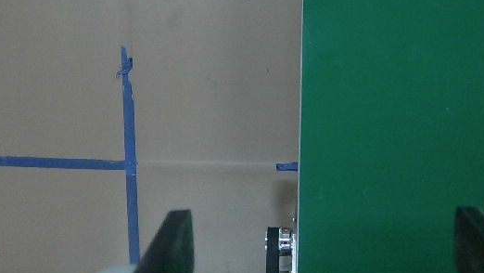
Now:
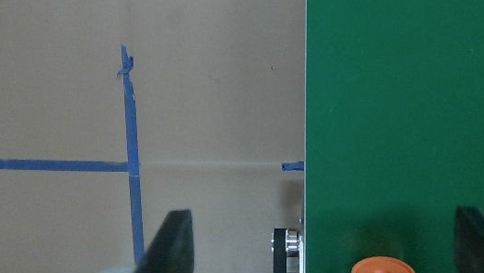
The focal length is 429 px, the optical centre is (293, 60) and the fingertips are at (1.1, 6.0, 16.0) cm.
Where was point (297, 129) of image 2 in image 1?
[291, 130]
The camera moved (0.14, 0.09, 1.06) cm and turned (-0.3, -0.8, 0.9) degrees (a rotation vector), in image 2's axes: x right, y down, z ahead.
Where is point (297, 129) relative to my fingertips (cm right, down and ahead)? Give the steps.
Same point in image 1: (291, 130)
Lens distortion: small
With the camera's turn undone = (291, 130) rotated by (0.3, 0.8, -0.9) degrees = (298, 128)
Disparity in x = 298 - 297 = 1 px, too small to triangulate
Depth by eye ≈ 38.7 cm
Right of the camera = (x - centre x) * depth / focal length = (297 - 293) * 38.7 / 429 = 0.4 cm
Down from the camera = (y - centre y) * depth / focal length = (129 - 60) * 38.7 / 429 = 6.2 cm
Offset = (right, down, depth) - fingertips = (0.4, 6.2, 38.7) - (1.1, 6.0, 16.0) = (-0.7, 0.2, 22.7) cm
Is that point where the fingertips would close? no
